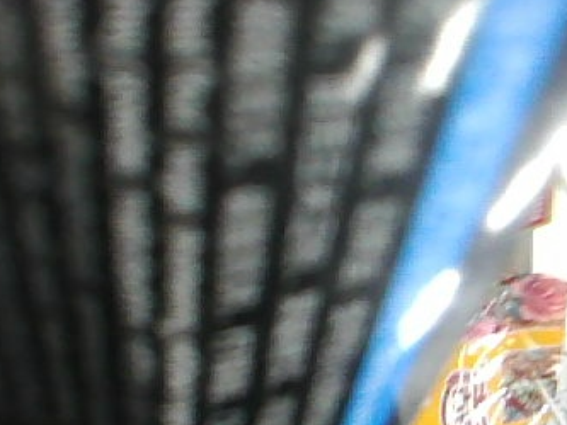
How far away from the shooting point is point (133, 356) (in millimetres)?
56

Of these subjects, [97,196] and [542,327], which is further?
[542,327]

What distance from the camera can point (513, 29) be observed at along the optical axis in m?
0.05

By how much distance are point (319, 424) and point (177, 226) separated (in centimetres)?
2.1

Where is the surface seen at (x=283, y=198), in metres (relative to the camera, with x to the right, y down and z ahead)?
(0.000, -0.001, 0.051)

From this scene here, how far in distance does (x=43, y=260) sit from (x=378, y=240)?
0.070 ft

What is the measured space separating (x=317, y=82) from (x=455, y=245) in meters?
0.02

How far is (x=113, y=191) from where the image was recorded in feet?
0.16

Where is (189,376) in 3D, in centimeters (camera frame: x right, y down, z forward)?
(-0.6, 1.1, 5.7)

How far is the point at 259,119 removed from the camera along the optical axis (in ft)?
0.16

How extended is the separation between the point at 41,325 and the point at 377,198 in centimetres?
2.4

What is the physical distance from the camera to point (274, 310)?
0.06 metres

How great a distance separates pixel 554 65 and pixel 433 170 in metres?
0.01

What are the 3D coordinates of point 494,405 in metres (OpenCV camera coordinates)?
(0.146, 0.136, 0.614)

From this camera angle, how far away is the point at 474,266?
6.2 cm

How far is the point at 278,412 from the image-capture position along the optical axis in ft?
0.20

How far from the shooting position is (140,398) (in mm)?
58

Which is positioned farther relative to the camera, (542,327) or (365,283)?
(542,327)

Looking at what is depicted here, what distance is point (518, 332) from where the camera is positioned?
60.2 centimetres
